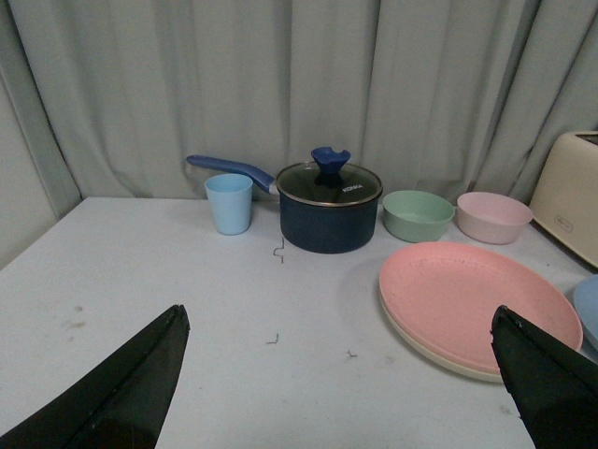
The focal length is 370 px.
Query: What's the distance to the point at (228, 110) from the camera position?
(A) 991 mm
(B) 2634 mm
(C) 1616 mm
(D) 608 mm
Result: D
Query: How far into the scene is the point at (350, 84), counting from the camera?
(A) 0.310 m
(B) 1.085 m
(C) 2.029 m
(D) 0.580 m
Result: D
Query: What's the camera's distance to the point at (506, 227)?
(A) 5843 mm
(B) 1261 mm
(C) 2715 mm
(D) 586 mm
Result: D
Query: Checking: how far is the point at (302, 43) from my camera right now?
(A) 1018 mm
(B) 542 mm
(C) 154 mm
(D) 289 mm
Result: B
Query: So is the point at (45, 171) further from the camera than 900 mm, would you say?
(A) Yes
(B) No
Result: B
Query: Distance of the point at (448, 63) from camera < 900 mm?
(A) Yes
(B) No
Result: A
